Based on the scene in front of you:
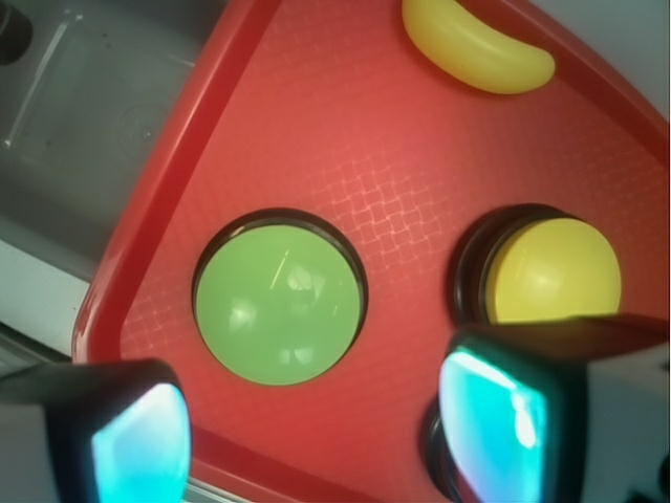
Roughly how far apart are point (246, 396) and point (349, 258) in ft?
0.305

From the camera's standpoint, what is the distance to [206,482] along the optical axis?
0.546ft

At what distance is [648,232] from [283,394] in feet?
0.774

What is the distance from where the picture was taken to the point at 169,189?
0.526ft

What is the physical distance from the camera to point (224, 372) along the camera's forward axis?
17.7 centimetres

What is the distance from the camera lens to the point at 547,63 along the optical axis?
0.543 feet

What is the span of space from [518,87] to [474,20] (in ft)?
0.132

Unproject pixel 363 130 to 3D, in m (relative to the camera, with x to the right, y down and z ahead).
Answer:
(0.023, -0.064, 0.175)

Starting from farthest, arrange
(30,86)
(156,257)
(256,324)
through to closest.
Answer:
(30,86) → (156,257) → (256,324)

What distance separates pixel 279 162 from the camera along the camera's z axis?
0.566ft

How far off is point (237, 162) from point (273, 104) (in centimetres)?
3.4

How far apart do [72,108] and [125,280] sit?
130 mm

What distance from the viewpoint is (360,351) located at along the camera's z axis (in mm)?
181

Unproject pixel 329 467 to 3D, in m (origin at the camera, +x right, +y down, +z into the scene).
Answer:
(0.006, 0.116, 0.185)

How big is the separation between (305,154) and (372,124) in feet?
0.124

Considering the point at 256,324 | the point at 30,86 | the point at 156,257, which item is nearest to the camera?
the point at 256,324

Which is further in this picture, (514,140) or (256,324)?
(514,140)

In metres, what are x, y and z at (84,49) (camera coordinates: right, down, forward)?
(-0.148, -0.130, 0.201)

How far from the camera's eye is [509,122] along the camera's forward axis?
7.08 inches

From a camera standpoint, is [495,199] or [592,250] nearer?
[592,250]

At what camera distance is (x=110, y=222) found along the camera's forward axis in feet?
0.681

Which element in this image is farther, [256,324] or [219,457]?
[219,457]

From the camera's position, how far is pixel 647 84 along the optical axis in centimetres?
17.3
